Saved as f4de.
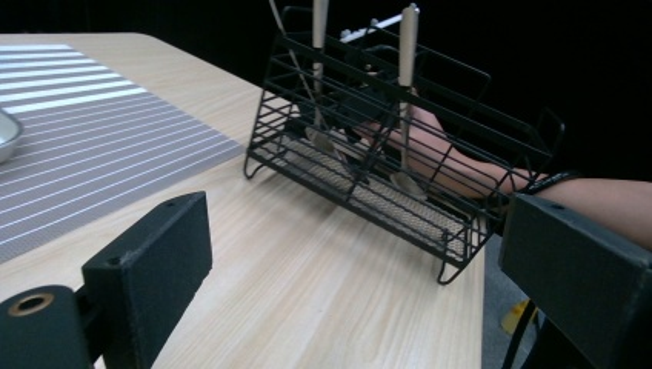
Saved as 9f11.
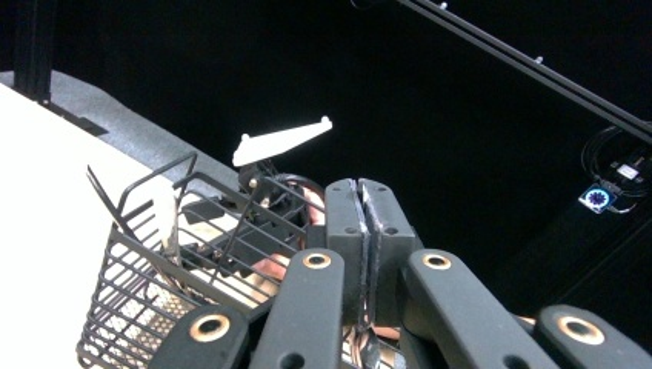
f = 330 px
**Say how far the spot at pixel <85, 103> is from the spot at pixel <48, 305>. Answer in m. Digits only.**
1.584

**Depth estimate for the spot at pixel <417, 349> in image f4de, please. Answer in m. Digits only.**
0.212

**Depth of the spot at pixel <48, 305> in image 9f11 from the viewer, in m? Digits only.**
0.236

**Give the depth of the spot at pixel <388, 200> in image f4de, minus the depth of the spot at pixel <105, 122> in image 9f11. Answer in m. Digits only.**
-1.105

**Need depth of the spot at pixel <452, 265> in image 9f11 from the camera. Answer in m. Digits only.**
0.071

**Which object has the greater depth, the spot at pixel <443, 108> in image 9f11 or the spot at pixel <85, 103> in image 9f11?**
spot at pixel <85, 103> in image 9f11

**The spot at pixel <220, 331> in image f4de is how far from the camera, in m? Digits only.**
0.184

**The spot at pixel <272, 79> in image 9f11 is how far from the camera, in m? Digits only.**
1.191

